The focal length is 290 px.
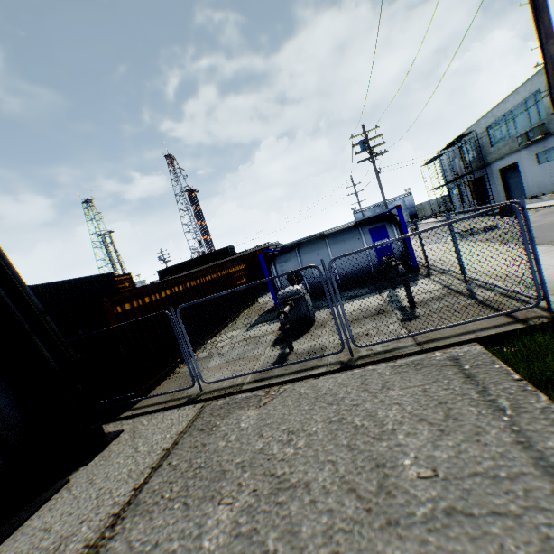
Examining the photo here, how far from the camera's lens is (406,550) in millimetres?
1878

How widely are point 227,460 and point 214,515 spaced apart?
715mm

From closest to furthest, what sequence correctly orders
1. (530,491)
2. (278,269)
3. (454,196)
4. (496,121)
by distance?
1. (530,491)
2. (278,269)
3. (496,121)
4. (454,196)

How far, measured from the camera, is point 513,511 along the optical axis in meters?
1.89

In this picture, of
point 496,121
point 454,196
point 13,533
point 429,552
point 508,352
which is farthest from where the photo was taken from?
point 454,196

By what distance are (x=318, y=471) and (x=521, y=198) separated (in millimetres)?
5731

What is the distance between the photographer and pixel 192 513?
2.78 metres

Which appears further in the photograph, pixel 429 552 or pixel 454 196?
pixel 454 196

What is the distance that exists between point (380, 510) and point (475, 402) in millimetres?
1569

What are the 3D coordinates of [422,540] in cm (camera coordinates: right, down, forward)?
(97, 176, 190)

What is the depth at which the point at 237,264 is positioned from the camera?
714 inches

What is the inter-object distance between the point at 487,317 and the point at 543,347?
4.00 ft

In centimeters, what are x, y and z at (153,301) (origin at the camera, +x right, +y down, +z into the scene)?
(-408, 83, 963)

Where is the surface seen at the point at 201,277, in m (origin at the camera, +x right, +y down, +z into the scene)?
(-3.44, 0.03, 13.25)

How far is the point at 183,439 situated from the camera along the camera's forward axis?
4172mm

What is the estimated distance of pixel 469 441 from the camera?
254cm

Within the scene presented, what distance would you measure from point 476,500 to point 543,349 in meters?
3.46

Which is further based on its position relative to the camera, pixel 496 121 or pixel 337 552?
pixel 496 121

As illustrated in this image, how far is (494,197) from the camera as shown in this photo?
113 feet

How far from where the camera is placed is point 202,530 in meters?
2.55

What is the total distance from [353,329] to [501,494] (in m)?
5.91

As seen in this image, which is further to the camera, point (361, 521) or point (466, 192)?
point (466, 192)

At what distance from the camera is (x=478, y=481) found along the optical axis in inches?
85.3
